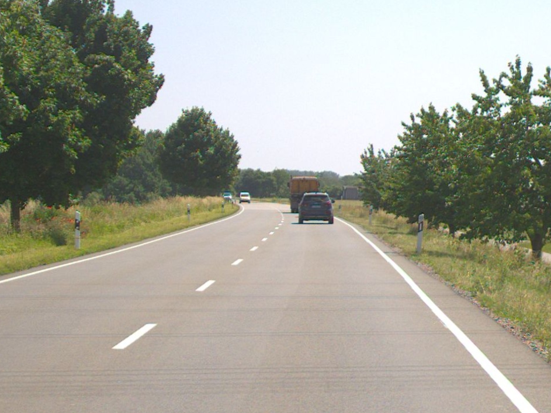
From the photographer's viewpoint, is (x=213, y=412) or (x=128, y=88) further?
(x=128, y=88)

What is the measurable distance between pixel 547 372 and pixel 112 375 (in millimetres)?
3722

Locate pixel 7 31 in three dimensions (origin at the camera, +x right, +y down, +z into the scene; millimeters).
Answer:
(-5773, -3757, 43629)

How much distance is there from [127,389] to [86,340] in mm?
5145

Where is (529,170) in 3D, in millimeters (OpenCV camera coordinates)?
(6613, -920, 51904)

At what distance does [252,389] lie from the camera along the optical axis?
1562 centimetres

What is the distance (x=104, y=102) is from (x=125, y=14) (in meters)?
17.0

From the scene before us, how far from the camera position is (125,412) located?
1395 cm

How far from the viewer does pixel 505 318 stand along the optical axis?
24.7 m

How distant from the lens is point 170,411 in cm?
1404

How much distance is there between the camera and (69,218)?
65529 millimetres

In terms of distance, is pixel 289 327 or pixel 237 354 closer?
pixel 237 354

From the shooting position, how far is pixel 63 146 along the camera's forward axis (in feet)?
191

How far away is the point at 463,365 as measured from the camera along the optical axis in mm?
17790

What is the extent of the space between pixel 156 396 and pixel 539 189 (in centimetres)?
3910

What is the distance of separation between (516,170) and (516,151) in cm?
271

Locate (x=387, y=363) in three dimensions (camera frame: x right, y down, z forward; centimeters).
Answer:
(101, 140, 1800)

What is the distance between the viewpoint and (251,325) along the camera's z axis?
911 inches

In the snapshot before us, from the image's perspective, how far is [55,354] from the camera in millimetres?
19051

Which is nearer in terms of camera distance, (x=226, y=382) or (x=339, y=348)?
(x=226, y=382)

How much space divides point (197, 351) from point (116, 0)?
5833cm

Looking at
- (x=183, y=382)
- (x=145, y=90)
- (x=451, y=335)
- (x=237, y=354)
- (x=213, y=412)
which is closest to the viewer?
(x=213, y=412)

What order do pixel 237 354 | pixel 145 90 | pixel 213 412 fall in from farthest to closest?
1. pixel 145 90
2. pixel 237 354
3. pixel 213 412
